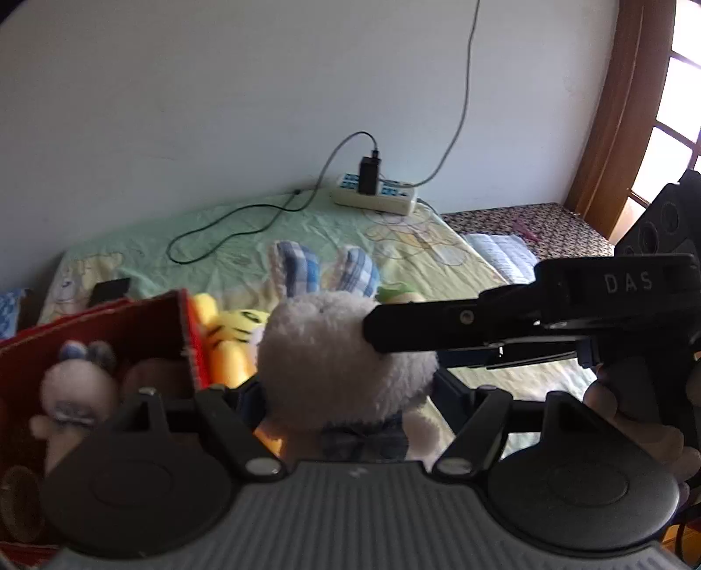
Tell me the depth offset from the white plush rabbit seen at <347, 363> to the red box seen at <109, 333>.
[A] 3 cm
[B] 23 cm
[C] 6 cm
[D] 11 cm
[D]
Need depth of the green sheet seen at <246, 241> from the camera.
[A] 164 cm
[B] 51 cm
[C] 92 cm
[B]
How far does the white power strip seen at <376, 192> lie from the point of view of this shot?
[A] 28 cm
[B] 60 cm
[B]
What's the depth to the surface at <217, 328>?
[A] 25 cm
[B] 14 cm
[A]
